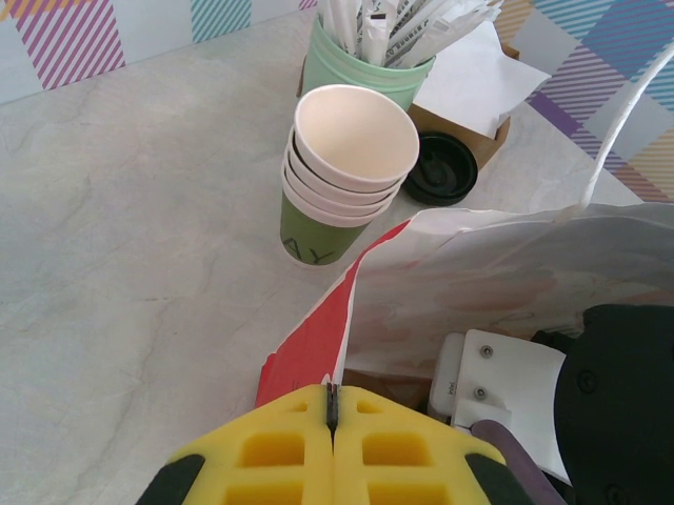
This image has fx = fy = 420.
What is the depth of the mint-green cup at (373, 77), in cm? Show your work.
True span: about 10.0 cm
Edge pixels: (306, 55), (416, 92)
Apparent span = sqrt((416 - 306)^2 + (92 - 55)^2) = 116 px
Distance from the camera = focal length * true span / apparent span = 420 * 10.0 / 116 = 36.2 cm
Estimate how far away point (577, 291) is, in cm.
18.0
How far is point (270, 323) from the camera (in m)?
0.362
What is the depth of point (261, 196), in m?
0.423
